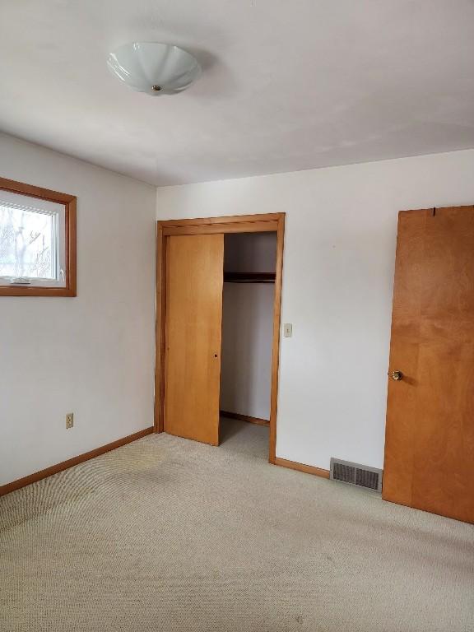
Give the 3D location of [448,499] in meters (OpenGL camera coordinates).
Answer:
(1.38, -1.20, -2.51)

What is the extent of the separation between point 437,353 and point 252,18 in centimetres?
215

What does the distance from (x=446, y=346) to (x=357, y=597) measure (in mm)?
1528

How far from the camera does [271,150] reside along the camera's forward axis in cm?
259

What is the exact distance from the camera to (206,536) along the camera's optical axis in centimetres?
224

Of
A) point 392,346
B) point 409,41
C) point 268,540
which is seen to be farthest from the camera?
point 392,346

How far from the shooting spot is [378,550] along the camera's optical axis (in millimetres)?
2176

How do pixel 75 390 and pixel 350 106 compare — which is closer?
pixel 350 106

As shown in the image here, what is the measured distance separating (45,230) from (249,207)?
1603mm

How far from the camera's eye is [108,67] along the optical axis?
163 cm

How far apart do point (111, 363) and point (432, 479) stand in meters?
2.61

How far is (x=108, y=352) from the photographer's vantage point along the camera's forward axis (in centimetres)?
332

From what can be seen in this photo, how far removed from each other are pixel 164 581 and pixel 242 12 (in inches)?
95.7

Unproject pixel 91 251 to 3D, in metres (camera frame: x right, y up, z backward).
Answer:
(-1.18, 0.52, -3.12)

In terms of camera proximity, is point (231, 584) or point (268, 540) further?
point (268, 540)

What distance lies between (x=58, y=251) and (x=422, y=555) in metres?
3.10

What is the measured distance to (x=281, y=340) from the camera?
3174mm

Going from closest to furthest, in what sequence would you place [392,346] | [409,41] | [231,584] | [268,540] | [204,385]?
[409,41] < [231,584] < [268,540] < [392,346] < [204,385]

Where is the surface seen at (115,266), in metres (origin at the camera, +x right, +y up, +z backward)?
(-1.06, 0.43, -3.34)

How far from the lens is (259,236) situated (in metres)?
4.24

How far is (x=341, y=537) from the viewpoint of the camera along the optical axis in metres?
2.28

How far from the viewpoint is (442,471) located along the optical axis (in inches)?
99.2

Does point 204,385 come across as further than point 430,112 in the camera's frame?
Yes
